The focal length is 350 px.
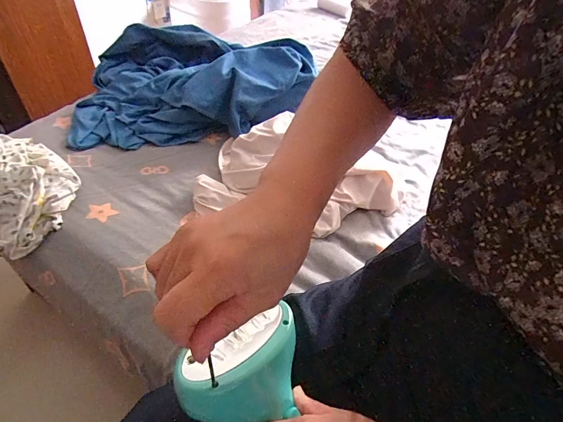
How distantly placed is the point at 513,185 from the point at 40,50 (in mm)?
1522

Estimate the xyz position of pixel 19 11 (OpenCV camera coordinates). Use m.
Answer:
(-0.819, -0.623, 1.040)

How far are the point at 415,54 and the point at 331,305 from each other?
0.240m

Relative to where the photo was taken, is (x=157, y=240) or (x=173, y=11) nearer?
(x=157, y=240)

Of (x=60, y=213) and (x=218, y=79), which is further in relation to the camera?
(x=218, y=79)

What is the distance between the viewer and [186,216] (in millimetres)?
591

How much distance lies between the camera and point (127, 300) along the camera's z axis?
0.493 m

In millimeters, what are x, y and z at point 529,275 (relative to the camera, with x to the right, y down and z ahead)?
(129, 34, 197)

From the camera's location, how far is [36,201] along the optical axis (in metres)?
0.544

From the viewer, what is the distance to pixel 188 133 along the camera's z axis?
730 mm

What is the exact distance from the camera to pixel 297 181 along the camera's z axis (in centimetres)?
25.2

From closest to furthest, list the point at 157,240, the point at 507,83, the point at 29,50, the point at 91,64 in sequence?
the point at 507,83
the point at 157,240
the point at 29,50
the point at 91,64

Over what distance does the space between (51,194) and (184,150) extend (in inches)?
10.37

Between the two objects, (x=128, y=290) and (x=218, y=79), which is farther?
(x=218, y=79)

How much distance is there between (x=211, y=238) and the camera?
0.203 meters

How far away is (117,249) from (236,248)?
16.00 inches

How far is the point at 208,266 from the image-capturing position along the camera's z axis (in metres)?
0.189

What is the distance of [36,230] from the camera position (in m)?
0.550

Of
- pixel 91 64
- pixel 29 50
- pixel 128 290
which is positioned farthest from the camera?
pixel 91 64

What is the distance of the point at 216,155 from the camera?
72.3cm

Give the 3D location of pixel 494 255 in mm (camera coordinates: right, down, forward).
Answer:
(123, 26, 216)

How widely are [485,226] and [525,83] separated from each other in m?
0.084

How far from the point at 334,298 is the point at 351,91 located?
0.205 metres
